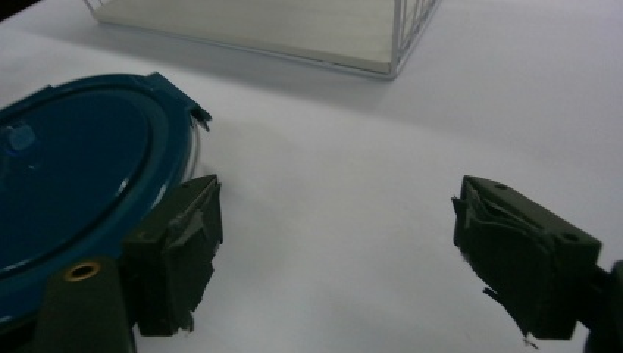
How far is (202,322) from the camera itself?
0.538ft

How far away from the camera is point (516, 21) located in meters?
0.281

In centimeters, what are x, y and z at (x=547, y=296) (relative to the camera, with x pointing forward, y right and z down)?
(6.7, 5.0, 2.5)

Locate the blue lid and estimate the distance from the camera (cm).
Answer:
[72,177], 14.7 cm

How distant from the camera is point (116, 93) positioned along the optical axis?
180mm

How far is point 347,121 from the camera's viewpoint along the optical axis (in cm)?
23.5

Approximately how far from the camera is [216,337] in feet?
0.521

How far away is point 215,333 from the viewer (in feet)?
0.525

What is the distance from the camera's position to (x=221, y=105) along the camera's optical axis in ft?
0.885

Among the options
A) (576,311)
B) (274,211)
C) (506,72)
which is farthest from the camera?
(506,72)

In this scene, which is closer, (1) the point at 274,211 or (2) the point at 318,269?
(2) the point at 318,269

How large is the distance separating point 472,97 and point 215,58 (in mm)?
236

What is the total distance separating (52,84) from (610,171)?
0.478 meters

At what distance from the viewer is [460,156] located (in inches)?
7.99

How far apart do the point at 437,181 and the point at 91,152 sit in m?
0.189

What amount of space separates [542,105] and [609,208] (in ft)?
0.271

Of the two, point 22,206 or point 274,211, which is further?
point 274,211

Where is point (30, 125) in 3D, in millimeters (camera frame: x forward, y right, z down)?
(173, -153, -28)
